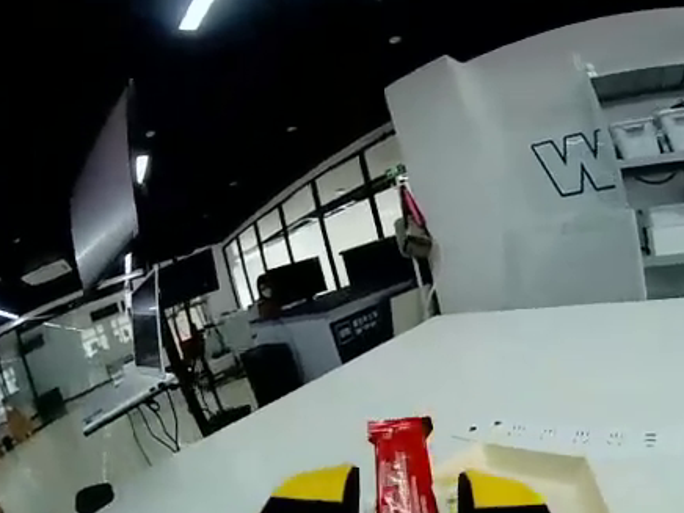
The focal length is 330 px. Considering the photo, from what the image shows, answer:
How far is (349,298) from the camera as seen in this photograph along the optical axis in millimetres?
2502

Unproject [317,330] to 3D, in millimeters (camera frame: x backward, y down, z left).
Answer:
(-2231, 500, 172)

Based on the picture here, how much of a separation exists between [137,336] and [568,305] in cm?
123.2

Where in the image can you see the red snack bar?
(407, 496)

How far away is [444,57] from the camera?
2.230 m

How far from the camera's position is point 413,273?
2.888 meters

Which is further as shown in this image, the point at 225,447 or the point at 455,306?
the point at 455,306

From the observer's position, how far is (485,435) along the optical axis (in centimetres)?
33.2

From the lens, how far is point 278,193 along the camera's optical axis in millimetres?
4882

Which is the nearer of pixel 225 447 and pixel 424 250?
pixel 225 447

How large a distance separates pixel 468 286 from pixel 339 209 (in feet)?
7.191

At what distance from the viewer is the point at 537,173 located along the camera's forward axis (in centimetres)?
205.5

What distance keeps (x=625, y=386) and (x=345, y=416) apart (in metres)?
0.449

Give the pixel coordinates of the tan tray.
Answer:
(573,496)

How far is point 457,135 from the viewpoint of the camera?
2.279m

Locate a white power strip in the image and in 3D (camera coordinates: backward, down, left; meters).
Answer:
[557,436], at (-0.269, 0.196, -0.237)

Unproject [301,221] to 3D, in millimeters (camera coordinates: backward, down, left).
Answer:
(-4695, -500, 575)

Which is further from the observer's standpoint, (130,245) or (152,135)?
(152,135)

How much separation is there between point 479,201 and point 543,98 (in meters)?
0.983

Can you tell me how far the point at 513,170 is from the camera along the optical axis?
2.147m
